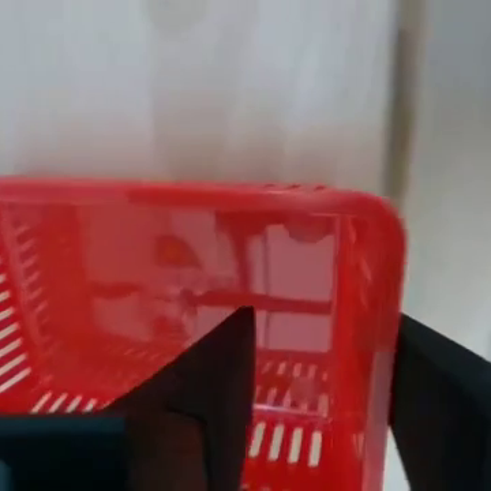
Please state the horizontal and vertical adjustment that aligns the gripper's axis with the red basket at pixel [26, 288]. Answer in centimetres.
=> 11.9 centimetres to the left; 2.7 centimetres down
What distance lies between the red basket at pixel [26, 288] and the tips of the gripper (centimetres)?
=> approx 14.7 centimetres
